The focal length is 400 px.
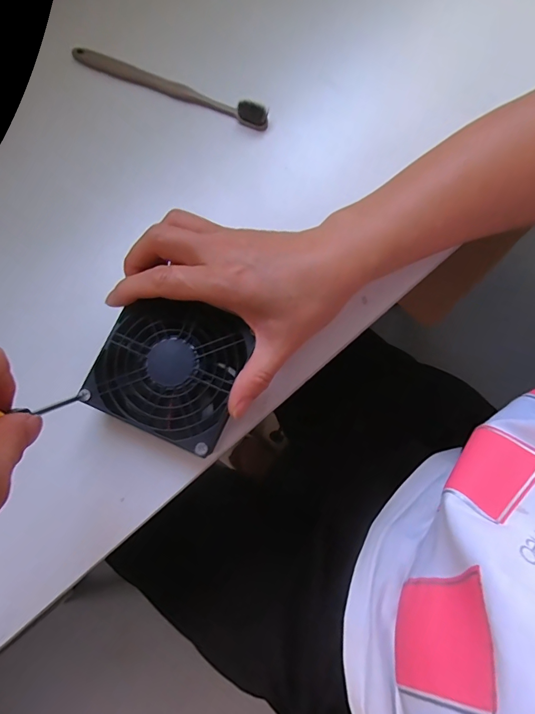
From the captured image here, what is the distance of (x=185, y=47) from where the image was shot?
0.57 m

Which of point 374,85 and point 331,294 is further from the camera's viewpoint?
point 374,85

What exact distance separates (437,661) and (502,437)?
129 mm

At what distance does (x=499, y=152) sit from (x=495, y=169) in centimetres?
1.2

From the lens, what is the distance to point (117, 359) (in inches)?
10.22

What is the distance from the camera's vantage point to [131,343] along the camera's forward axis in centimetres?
26.1

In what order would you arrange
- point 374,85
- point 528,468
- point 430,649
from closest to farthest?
point 430,649 < point 528,468 < point 374,85

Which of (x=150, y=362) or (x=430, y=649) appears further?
(x=150, y=362)

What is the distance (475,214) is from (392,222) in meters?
0.07

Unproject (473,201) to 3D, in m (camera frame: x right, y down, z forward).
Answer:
(0.134, -0.101, 0.260)

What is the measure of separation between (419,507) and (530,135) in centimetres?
31.5

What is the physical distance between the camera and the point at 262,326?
0.819 feet

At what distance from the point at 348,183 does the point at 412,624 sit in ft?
2.58

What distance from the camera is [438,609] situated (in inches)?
8.22

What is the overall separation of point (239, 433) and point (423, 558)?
0.14 meters

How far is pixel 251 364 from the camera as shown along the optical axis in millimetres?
250

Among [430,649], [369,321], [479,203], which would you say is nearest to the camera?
[430,649]

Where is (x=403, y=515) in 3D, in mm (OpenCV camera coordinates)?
(130, 153, 384)

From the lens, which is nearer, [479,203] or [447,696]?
[447,696]

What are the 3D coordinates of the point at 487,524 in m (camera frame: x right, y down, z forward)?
(0.117, 0.089, 0.212)

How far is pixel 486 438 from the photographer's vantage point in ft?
0.83

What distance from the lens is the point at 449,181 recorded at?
0.25 meters

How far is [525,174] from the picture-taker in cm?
25.3
